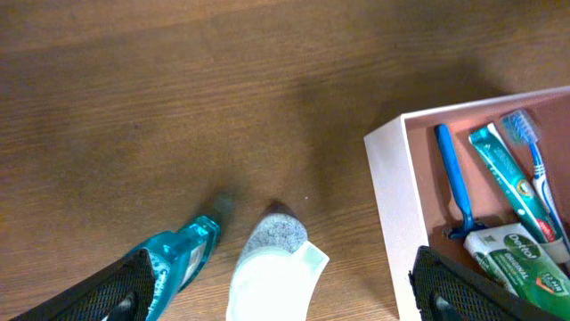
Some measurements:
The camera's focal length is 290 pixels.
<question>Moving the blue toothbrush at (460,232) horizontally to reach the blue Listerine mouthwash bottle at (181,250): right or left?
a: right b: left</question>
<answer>b</answer>
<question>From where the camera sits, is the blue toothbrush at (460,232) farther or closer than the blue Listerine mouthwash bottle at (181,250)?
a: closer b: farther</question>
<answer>b</answer>
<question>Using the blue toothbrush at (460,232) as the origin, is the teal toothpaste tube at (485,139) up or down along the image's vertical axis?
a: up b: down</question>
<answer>a</answer>
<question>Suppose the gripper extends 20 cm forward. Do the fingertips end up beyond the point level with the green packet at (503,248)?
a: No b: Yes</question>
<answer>b</answer>
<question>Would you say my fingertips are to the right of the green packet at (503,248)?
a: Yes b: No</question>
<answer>b</answer>
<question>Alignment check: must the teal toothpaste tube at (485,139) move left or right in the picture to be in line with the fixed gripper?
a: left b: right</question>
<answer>a</answer>
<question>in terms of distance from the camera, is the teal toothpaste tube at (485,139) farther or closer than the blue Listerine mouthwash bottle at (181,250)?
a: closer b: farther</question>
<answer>b</answer>
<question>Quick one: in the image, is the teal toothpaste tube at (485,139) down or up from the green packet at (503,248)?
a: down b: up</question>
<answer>b</answer>
